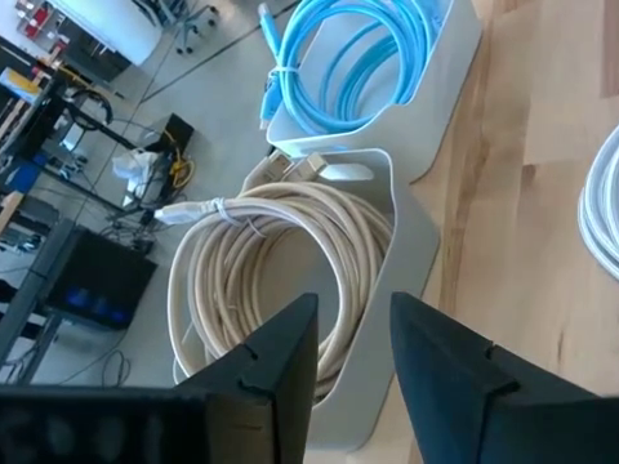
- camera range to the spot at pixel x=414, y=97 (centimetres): 33.6
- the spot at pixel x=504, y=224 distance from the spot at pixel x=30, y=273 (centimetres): 264.4
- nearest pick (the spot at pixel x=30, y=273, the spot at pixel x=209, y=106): spot at pixel x=30, y=273
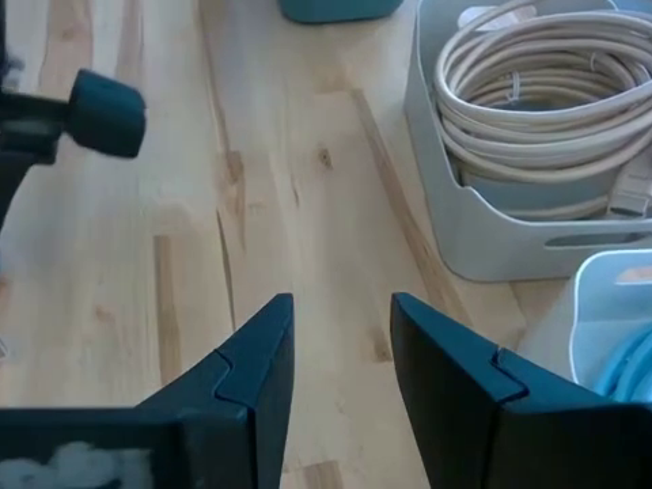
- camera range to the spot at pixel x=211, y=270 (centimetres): 28.4
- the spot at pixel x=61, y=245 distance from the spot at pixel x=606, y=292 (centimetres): 33.2
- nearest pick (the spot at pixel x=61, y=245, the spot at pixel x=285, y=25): spot at pixel x=61, y=245
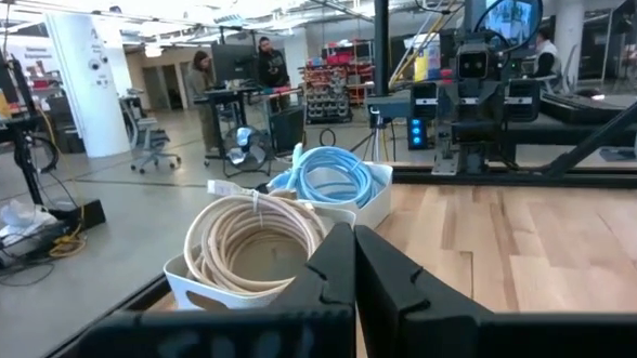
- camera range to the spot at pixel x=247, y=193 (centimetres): 44.1
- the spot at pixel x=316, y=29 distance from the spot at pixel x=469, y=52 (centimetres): 447.3
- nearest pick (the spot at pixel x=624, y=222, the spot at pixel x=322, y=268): spot at pixel x=322, y=268
